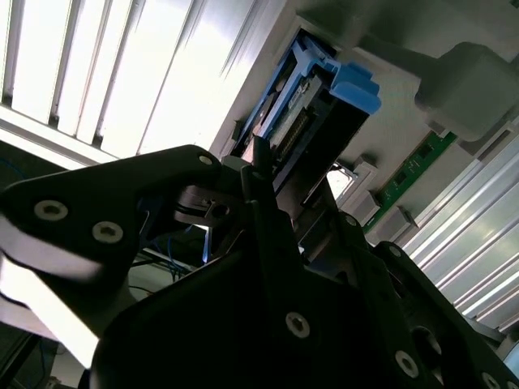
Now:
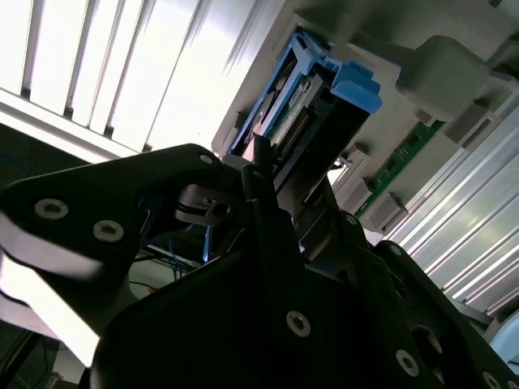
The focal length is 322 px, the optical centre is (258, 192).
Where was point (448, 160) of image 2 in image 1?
[461, 172]
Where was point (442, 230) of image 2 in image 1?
[453, 244]
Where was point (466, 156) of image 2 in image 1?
[481, 167]
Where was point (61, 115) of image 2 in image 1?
[46, 124]
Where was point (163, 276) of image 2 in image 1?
[161, 281]
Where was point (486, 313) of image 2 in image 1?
[498, 329]
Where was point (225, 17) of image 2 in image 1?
[221, 18]
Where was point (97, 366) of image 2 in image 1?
on the gripper
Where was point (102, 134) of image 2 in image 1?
[90, 144]
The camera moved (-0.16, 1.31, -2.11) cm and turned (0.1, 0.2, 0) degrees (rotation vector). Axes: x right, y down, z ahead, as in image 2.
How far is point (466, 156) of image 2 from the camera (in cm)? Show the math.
Same point in image 1: (481, 167)
Lens distortion: small
Corrected for the turn = (481, 167) rotated by (-0.1, -0.2, 0) degrees = (479, 168)
Disparity in x = 479 - 466 = 13 px
Pixels from centre = 479 - 258 = 221 px
Depth = (focal length × move right - pixels from centre × move ahead) / disparity = (322 × (-0.16) - 221 × (-2.11)) / 13 = (-51.52 - (-466.31)) / 13 = 414.79 / 13 = 31.9 cm
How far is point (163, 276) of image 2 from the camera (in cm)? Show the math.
Same point in image 1: (161, 281)
Lens distortion: small
Corrected for the turn = (161, 281) rotated by (-0.1, -0.2, 0) degrees = (160, 282)
Disparity in y = 282 - 276 = 6 px, too small to triangulate
Depth by eye ≈ 136.7 cm
